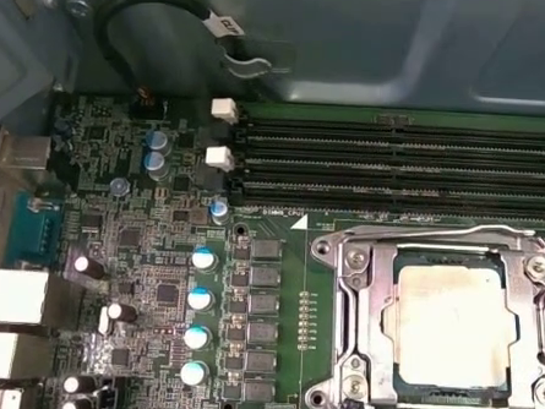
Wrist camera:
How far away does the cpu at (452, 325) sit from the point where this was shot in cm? 17.1 centimeters
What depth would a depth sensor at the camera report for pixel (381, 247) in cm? 18.3 centimeters
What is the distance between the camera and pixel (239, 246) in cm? 19.0 centimeters
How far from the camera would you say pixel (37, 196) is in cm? 19.7 centimeters
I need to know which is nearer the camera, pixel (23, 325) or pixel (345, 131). pixel (23, 325)
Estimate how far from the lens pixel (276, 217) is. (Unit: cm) 19.4 centimeters
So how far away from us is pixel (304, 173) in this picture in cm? 19.6 centimeters
